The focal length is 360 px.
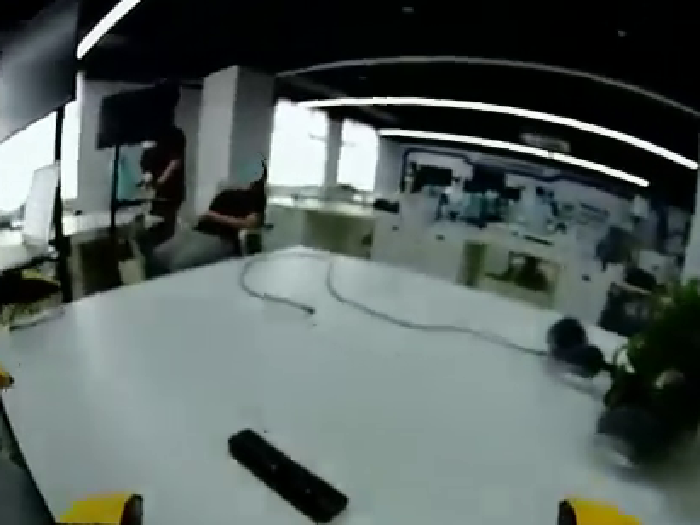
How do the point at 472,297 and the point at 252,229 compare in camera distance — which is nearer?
the point at 472,297

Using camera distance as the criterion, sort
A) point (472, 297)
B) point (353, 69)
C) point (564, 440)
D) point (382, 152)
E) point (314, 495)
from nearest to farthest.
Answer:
point (314, 495) < point (564, 440) < point (472, 297) < point (353, 69) < point (382, 152)

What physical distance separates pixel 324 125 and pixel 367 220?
2.805 metres

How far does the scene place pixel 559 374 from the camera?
0.595 meters

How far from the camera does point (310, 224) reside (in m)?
3.340

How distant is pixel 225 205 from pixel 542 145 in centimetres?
461.0

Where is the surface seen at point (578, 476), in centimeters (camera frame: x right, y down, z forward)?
(29.2, 25.2, 32.5)

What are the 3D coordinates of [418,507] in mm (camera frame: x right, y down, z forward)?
(69, 236, 290)

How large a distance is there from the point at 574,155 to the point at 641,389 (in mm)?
5383

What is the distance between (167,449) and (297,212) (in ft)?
9.917

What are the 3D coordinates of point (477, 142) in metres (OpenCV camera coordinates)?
(1.944, -1.923, 5.150)

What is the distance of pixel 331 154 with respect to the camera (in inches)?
213.43

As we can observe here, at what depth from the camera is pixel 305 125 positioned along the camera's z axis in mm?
4977

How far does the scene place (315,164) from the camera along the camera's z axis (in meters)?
5.294

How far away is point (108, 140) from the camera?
1564mm

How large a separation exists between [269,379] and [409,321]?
0.376 meters

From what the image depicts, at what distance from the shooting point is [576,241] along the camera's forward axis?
281.2 cm

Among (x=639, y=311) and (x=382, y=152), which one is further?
(x=382, y=152)

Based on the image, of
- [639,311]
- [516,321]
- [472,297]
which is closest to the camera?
[516,321]

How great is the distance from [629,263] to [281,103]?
14.519 ft

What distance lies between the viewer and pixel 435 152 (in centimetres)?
544.8

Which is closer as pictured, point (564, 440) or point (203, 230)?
point (564, 440)

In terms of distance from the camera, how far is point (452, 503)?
11.62 inches
